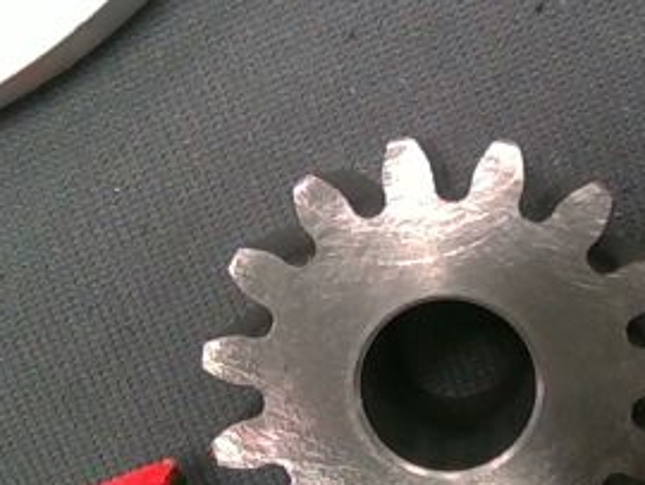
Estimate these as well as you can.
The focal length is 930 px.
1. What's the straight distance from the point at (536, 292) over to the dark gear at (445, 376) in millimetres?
approx 27 mm
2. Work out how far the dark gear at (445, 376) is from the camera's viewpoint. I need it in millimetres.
The depth is 98 mm.
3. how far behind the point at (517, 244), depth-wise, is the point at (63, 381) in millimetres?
It's 31 mm deeper.
